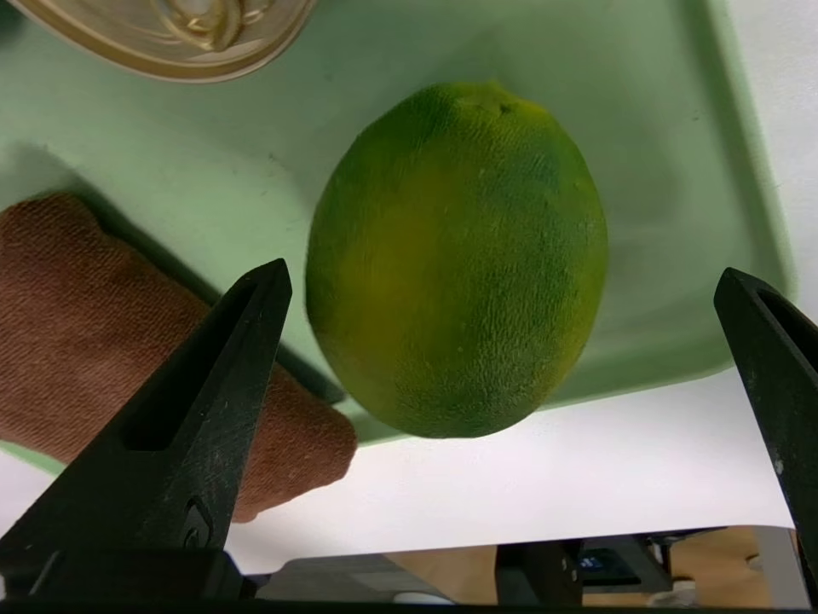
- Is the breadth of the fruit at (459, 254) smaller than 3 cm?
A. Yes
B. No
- B
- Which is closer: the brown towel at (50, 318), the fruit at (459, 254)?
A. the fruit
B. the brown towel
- A
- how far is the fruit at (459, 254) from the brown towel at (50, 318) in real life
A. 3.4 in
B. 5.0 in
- B
